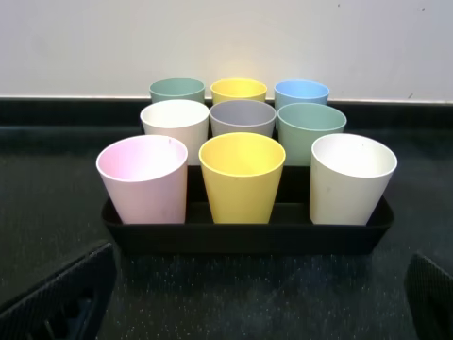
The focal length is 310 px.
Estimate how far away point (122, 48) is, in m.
0.48
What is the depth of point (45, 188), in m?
0.38
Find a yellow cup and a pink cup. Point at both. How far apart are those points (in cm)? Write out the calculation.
Yellow cup: pixel (242, 156), depth ~ 31.4 cm
Pink cup: pixel (141, 163), depth ~ 29.7 cm
Gap in the image plane ~ 9.8 cm
Depth gap = 31.4 - 29.7 = 1.7 cm
Total distance = sqrt(gap in the image plane**2 + depth gap**2) = sqrt(9.8**2 + 1.7**2) = 9.9 cm
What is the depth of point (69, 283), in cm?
7.4
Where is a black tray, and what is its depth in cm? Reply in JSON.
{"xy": [290, 235], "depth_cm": 28.2}
